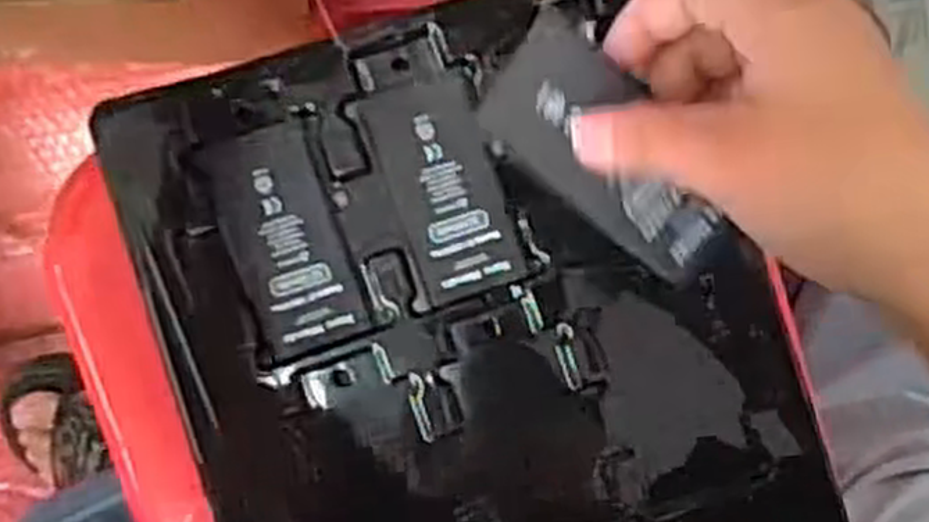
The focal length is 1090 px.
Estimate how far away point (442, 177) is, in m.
0.428
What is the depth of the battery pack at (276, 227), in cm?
42.3
